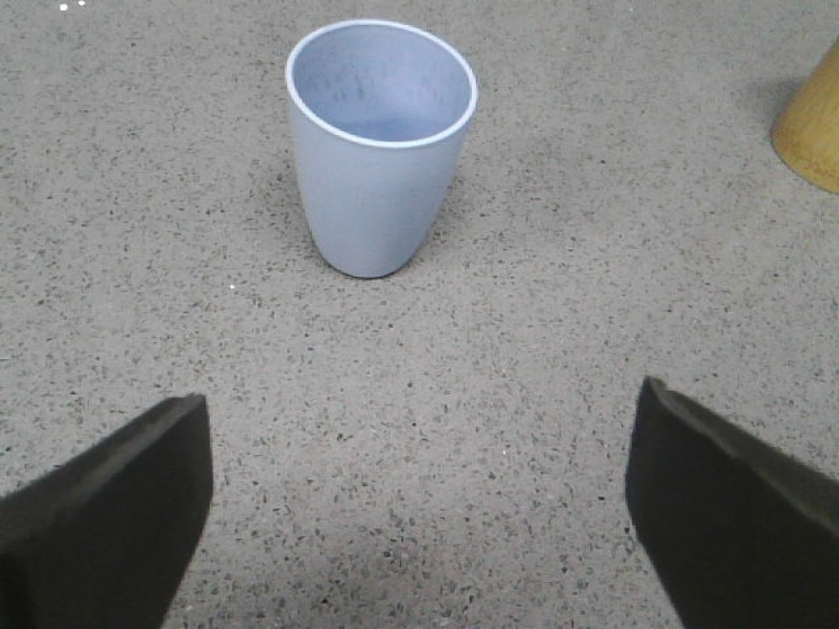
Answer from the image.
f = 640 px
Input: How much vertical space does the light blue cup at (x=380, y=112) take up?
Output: ~0.106 m
